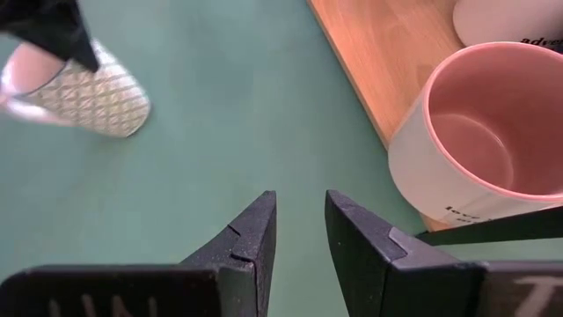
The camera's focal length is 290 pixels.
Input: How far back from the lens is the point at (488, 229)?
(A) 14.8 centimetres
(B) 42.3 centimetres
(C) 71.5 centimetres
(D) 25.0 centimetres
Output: (A) 14.8 centimetres
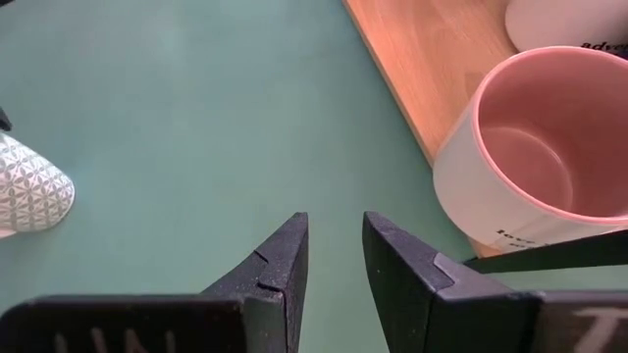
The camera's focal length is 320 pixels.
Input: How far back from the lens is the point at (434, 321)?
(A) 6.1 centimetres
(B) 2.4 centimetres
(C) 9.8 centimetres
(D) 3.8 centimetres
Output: (A) 6.1 centimetres
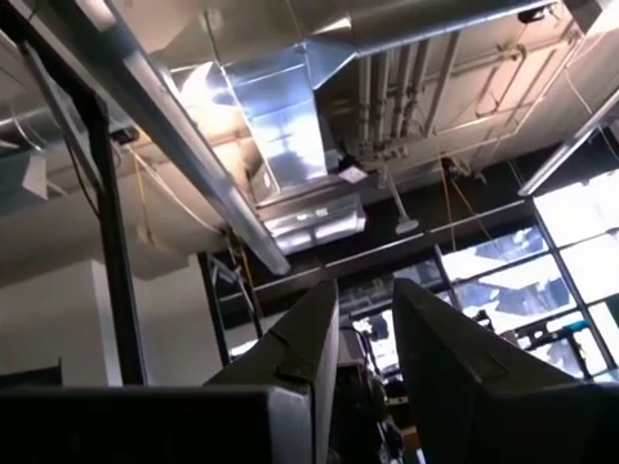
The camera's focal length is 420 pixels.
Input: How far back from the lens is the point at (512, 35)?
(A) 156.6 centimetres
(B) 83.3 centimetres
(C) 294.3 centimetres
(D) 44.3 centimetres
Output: (C) 294.3 centimetres
